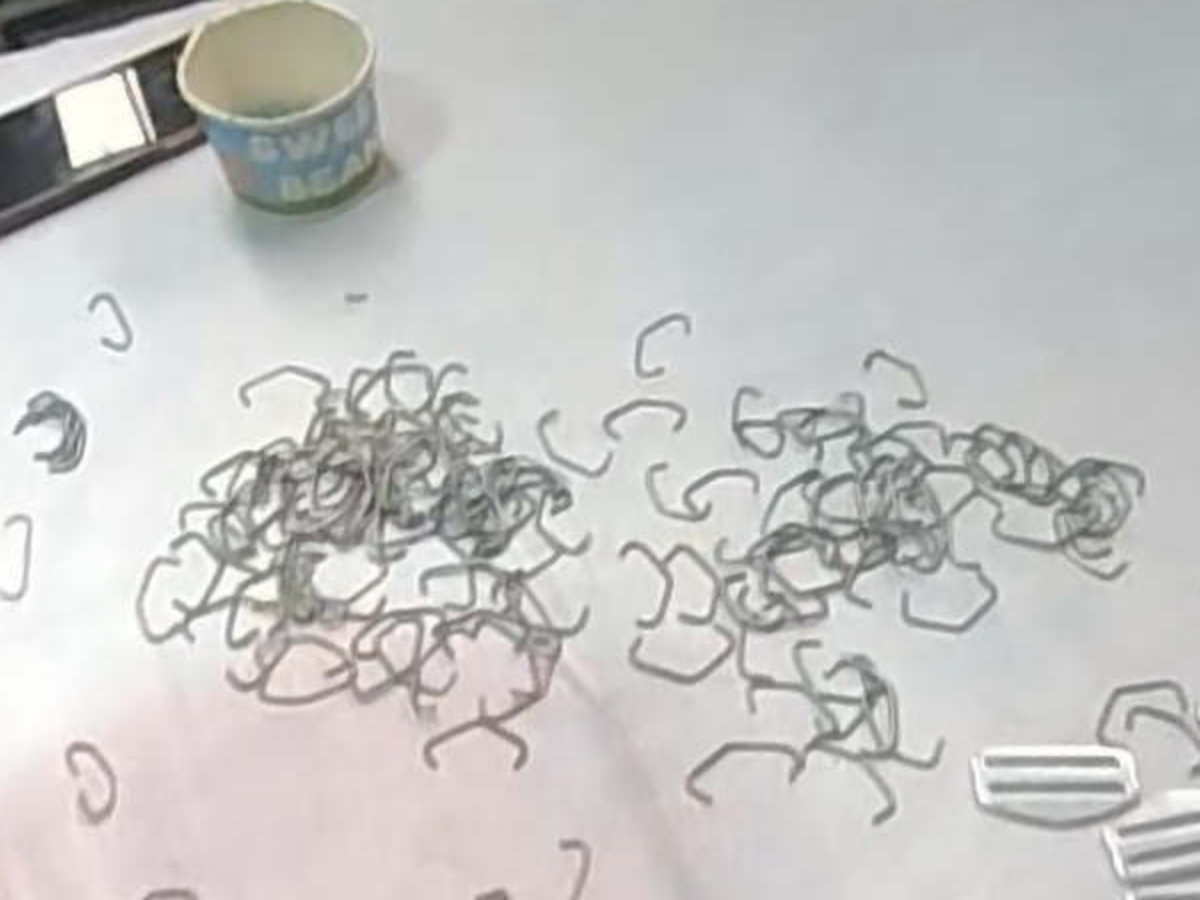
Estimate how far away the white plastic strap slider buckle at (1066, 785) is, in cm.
52.4
